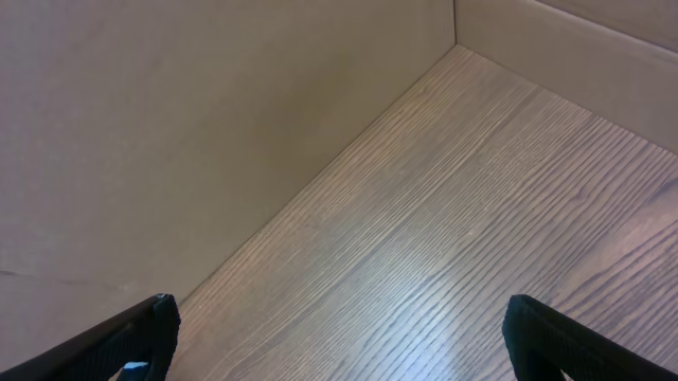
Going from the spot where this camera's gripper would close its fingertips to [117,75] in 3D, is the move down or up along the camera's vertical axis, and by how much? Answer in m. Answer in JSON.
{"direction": "up", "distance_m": 0.139}

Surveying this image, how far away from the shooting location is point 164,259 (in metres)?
0.504

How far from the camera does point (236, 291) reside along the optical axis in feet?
1.874

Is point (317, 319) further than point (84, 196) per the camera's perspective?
Yes

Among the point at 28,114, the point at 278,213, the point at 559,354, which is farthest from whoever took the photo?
the point at 278,213

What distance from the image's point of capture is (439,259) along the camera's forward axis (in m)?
0.483

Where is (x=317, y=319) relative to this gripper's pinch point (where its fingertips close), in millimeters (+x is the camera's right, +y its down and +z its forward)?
(-27, 158, 414)

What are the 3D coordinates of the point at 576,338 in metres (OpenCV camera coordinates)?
(0.048, 0.030, 0.068)

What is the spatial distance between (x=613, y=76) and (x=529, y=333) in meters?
0.485

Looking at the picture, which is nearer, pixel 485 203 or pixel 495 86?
pixel 485 203

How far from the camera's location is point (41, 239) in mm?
367

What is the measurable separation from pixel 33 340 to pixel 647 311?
0.757 metres

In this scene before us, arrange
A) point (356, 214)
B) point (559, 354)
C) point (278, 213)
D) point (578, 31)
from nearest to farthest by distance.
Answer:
point (559, 354) → point (578, 31) → point (356, 214) → point (278, 213)

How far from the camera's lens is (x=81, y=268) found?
42.1cm

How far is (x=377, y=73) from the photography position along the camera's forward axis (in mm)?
530

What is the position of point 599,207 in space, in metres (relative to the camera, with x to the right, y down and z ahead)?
(0.342, 0.025, 0.443)

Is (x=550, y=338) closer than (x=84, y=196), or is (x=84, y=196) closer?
(x=550, y=338)

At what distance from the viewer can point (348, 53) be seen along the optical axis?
46.8 cm

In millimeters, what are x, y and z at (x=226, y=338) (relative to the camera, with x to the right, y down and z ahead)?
(-176, 239, 547)

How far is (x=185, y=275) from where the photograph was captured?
557 mm

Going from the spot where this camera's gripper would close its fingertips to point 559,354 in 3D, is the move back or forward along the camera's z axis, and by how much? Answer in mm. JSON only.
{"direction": "back", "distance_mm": 23}

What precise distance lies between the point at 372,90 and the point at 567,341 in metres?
0.516

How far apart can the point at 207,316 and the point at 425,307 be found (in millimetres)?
358

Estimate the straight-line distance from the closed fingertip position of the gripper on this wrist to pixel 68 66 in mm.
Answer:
324

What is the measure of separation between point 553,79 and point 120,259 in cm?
66.0

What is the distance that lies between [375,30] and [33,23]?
1.207 ft

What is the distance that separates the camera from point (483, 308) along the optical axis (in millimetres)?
442
